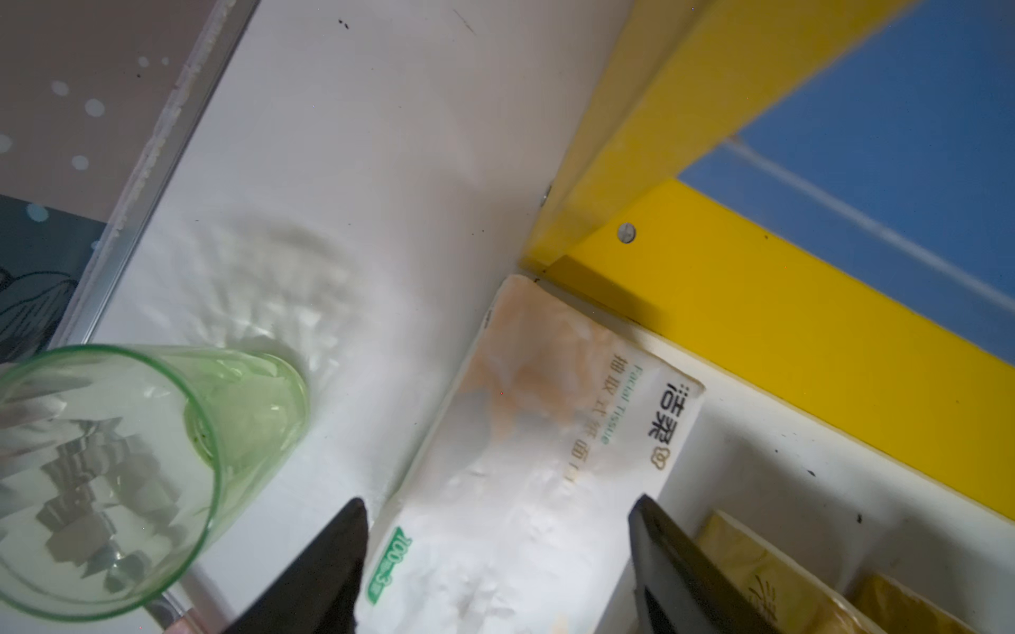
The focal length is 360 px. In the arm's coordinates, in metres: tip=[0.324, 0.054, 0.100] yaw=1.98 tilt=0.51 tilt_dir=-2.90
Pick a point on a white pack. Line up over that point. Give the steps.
White pack: pixel (502, 547)
Spot straight below the gripper: (492, 461)
Offset right in the image ~ 0.003 m
Offset up in the image ~ -0.030 m
Image right, in the arm's axes = (cos(yaw), sin(yaw)) = (cos(1.98), sin(1.98)) = (-0.398, 0.917)
Image up, in the arm's axes = (-sin(yaw), cos(yaw)) = (-0.917, -0.398)
Move = offset right * image right + offset up * image up = 0.003 * (-0.398, 0.917) + (-0.030) * (-0.917, -0.398) = (0.026, 0.015) m
New position = tip + move = (0.324, 0.054) + (0.026, 0.015) = (0.350, 0.069) m
Length of the move = sqrt(0.026**2 + 0.015**2) = 0.030 m
Lined up already (within 0.02 m)? 0.030 >= 0.02, so no
